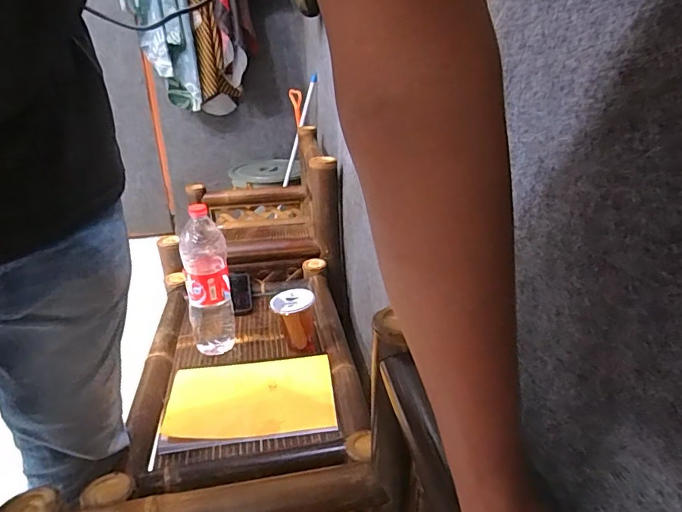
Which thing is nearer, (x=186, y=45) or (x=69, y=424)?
(x=69, y=424)

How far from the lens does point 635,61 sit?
25.2cm

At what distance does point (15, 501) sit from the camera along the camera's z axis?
570 mm

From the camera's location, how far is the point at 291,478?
2.042ft

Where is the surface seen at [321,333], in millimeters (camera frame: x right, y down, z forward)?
(-44, 178, 1078)

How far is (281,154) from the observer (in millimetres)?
2294

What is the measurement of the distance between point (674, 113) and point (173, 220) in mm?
2465

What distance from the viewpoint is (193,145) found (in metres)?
2.310

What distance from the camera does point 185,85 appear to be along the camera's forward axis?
205.2 centimetres

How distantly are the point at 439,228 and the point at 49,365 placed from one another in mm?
555

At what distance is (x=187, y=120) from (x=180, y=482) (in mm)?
1923

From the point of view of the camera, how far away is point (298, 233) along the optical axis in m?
1.763

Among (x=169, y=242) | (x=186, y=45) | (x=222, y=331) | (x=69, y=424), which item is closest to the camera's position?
(x=69, y=424)

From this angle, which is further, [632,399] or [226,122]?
[226,122]

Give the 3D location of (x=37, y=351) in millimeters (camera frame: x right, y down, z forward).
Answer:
(-356, 113, 572)

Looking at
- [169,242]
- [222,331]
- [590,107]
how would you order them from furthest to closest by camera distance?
1. [169,242]
2. [222,331]
3. [590,107]

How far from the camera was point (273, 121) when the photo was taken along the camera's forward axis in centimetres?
231.0

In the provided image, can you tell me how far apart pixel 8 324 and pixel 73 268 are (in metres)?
0.093

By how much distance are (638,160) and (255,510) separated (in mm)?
600

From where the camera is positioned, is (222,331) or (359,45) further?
(222,331)

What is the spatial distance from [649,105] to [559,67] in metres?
0.087

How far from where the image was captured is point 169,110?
2.287 m

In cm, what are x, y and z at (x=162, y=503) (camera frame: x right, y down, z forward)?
(-21.8, 30.3, 58.8)
